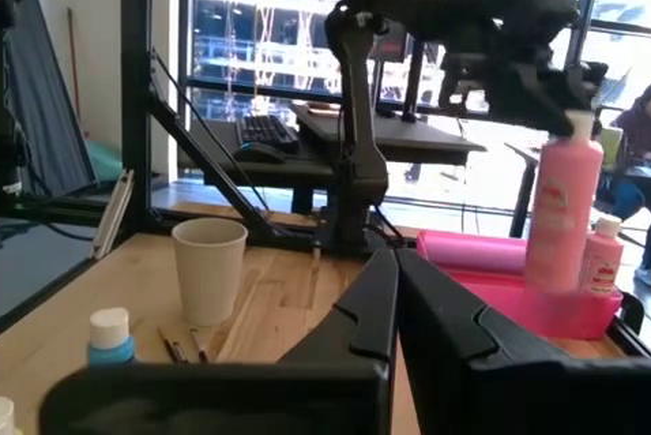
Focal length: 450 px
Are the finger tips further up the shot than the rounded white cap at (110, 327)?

Yes.

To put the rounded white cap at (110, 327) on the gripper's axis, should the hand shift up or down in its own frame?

It's down.

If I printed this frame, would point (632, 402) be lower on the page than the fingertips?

Yes.

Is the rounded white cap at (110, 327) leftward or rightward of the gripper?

Left, as far as I can tell.

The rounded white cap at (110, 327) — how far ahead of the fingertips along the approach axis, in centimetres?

Around 18.1 cm forward.

